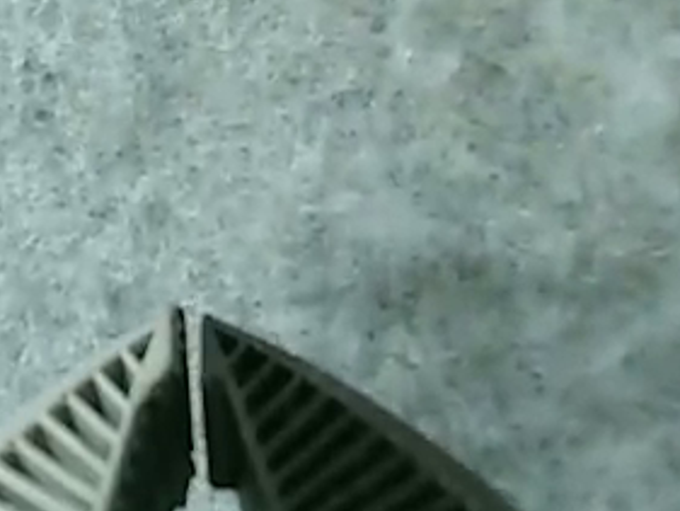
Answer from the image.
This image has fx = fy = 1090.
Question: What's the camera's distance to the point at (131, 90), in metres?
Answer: 0.174 metres.

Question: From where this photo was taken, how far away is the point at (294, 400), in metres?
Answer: 0.111 metres.

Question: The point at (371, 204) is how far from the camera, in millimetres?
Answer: 161 millimetres.

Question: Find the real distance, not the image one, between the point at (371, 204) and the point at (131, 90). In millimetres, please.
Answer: 45 millimetres.

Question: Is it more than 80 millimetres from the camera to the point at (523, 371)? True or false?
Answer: True.

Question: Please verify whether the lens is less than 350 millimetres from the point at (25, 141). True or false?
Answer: True.

